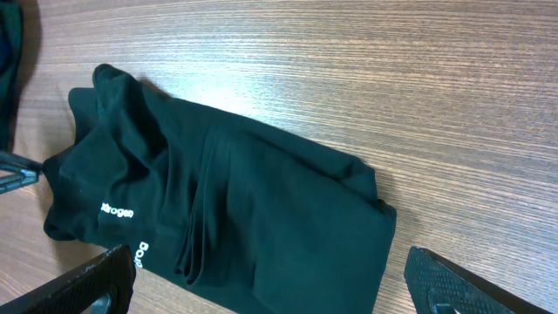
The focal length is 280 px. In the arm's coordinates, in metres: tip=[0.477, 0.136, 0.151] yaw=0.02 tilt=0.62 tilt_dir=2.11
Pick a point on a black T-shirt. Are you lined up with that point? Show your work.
Black T-shirt: pixel (261, 227)
Where the gripper would land, going straight down: (336, 215)
Error right in the image: about -0.067 m
Error up in the image: about -0.014 m
Image right, in the arm's axes = (cos(yaw), sin(yaw)) = (cos(0.02), sin(0.02)) = (1.000, 0.020)
Image up, in the arm's axes = (-sin(yaw), cos(yaw)) = (-0.020, 1.000)
Move = error right * image right + error up * image up = -0.067 * (1.000, 0.020) + (-0.014) * (-0.020, 1.000) = (-0.067, -0.015) m
Target = tip + move = (0.477, 0.136) + (-0.067, -0.015) = (0.410, 0.121) m
Length of the move = sqrt((-0.067)^2 + (-0.015)^2) = 0.069 m
Lined up (within 0.02 m)? 0.069 >= 0.02, so no
